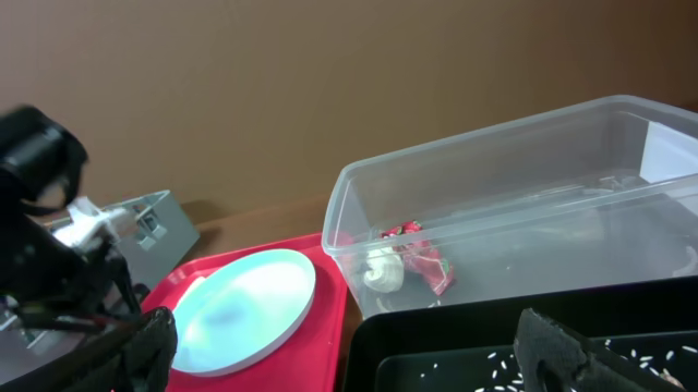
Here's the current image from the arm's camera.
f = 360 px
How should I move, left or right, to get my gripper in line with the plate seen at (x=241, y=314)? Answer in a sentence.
Relative to my fingers, the plate seen at (x=241, y=314) is on my left.

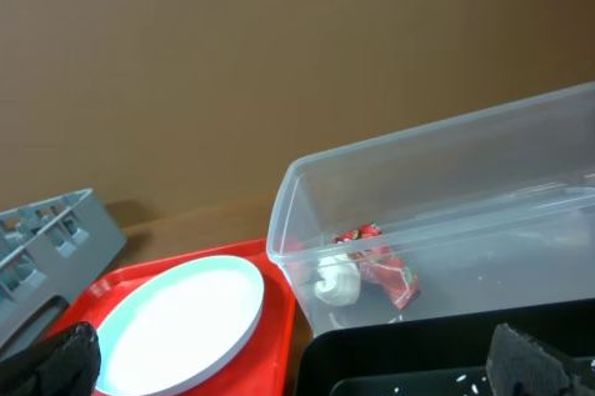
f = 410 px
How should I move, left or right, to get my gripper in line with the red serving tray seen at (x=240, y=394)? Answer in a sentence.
Relative to my fingers, the red serving tray seen at (x=240, y=394) is on my left.

